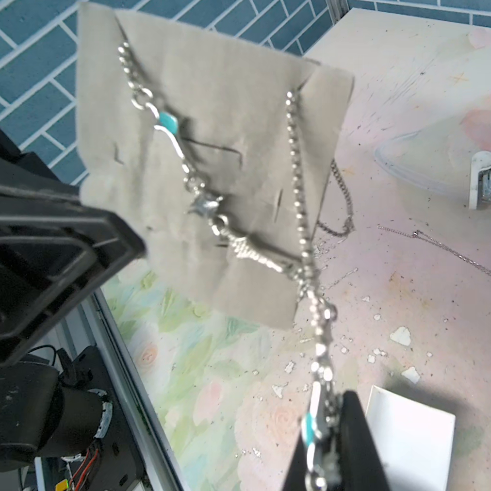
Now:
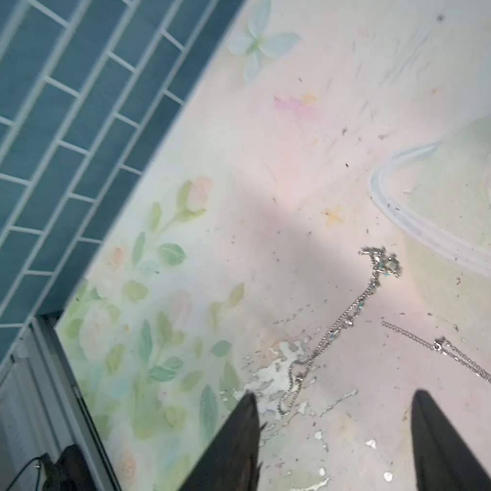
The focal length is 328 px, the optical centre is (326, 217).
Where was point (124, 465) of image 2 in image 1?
[148, 352]
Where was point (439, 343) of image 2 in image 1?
[416, 234]
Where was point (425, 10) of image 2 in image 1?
[413, 70]
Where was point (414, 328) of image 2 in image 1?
[399, 227]
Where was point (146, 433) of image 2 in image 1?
[174, 324]
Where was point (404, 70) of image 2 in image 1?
[399, 97]
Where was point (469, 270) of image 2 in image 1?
[435, 193]
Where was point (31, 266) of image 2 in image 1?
hidden
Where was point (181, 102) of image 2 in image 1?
hidden
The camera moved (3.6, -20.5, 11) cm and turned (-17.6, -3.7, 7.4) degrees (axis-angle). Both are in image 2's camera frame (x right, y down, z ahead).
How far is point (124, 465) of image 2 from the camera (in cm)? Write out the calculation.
In image 1: (148, 352)
Lens distortion: small, but non-square pixels can throw off triangulation
Estimated depth ≈ 36.4 cm
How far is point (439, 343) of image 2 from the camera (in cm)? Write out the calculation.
In image 1: (416, 234)
Lens distortion: small, but non-square pixels can throw off triangulation
Estimated depth ≈ 25.5 cm
